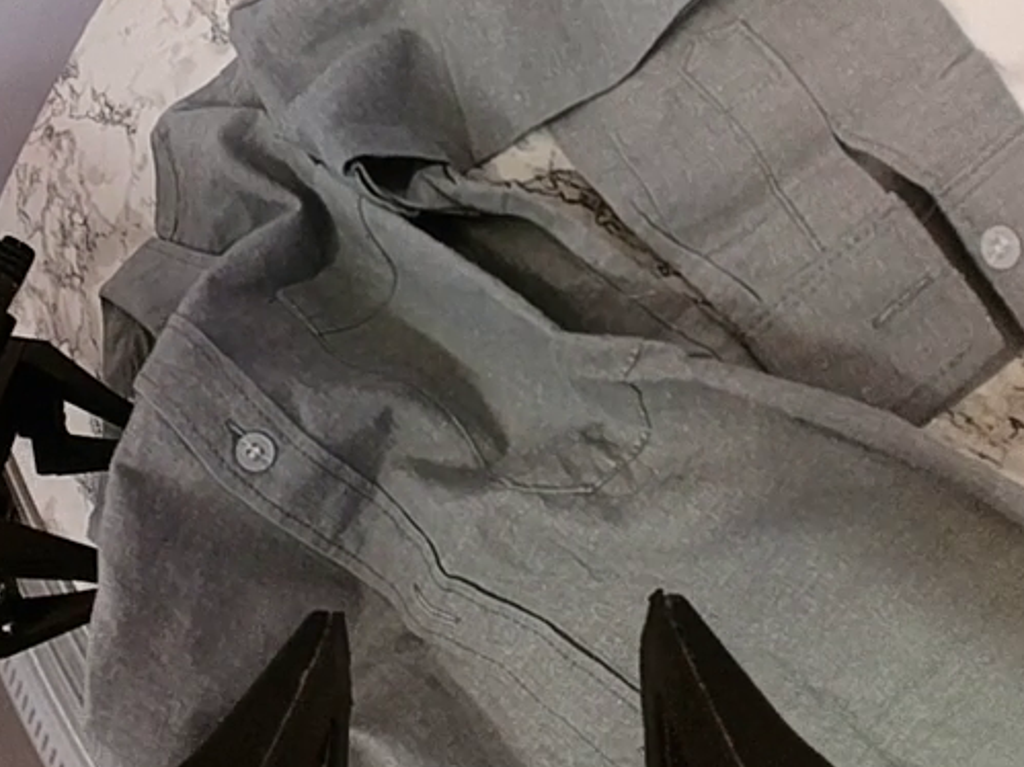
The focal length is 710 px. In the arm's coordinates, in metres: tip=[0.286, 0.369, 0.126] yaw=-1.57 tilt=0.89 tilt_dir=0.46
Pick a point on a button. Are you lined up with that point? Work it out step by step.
Button: at (1000, 243)
Spot straight below the gripper: (668, 574)
Error right in the picture ≈ 0.103 m
Error up in the picture ≈ 0.077 m
Picture right, in the arm's axes = (cos(yaw), sin(yaw)) = (cos(-1.57), sin(-1.57)) = (0.001, -1.000)
Picture up, in the arm's axes = (-sin(yaw), cos(yaw)) = (1.000, 0.001)
Move = error right · picture right + error up · picture up = 0.103 · (0.001, -1.000) + 0.077 · (1.000, 0.001) = (0.077, -0.103) m
Target = tip + move = (0.286, 0.369) + (0.077, -0.103) = (0.363, 0.266) m
Length of the move = √(0.077² + (-0.103)²) = 0.129 m
Lined up (within 0.02 m)? 0.129 ≥ 0.02, so no
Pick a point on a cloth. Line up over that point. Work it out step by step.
Cloth: at (429, 417)
Spot straight below the gripper: (668, 574)
Error right in the picture ≈ -0.070 m
Error up in the picture ≈ 0.049 m
Picture right, in the arm's axes = (cos(yaw), sin(yaw)) = (cos(-1.57), sin(-1.57)) = (0.001, -1.000)
Picture up, in the arm's axes = (-sin(yaw), cos(yaw)) = (1.000, 0.001)
Move = error right · picture right + error up · picture up = -0.070 · (0.001, -1.000) + 0.049 · (1.000, 0.001) = (0.049, 0.070) m
Target = tip + move = (0.286, 0.369) + (0.049, 0.070) = (0.335, 0.439) m
Length of the move = √(0.049² + 0.070²) = 0.085 m
Lined up already (within 0.02 m)? 0.085 ≥ 0.02, so no
